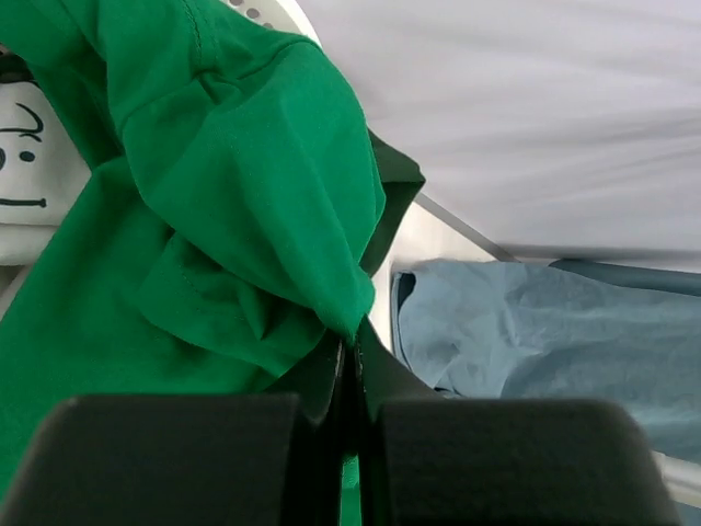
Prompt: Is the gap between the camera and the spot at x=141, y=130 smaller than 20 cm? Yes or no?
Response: yes

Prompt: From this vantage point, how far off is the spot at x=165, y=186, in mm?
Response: I'd estimate 134 mm.

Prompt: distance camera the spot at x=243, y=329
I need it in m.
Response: 0.154 m or so.

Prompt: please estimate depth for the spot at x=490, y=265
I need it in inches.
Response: The camera is 25.0 in from the spot at x=490, y=265.

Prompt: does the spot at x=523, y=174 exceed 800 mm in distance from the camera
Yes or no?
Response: no

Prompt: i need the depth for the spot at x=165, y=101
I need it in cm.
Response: Looks like 14.0 cm.

